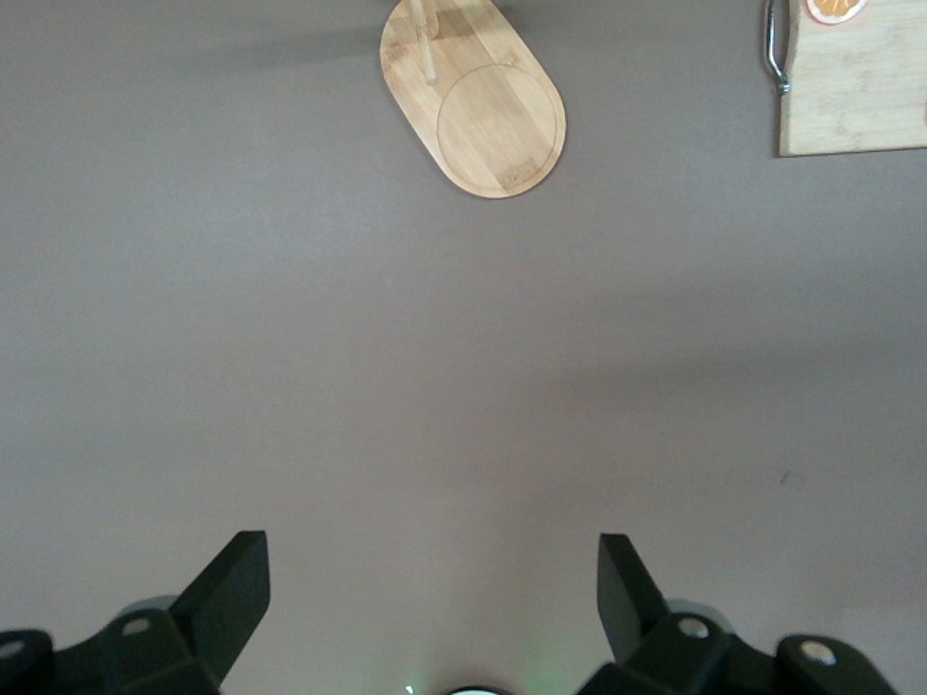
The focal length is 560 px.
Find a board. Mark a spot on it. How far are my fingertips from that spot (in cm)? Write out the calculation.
Where the fingertips would meet: pixel (432, 566), depth ≈ 16.4 cm
Board: pixel (490, 116), depth ≈ 55.7 cm
Forward = object depth − fingertip depth = 55.7 − 16.4 = 39.3 cm
Right of the fingertips ≈ 3.2 cm
Down from the fingertips ≈ -29.9 cm
Straight-line distance = √(forward² + right² + down²) = √(39.3² + 3.2² + (-29.9)²) = 49.5 cm
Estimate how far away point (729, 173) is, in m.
0.572
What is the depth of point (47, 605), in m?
0.689
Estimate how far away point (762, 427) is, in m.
0.624
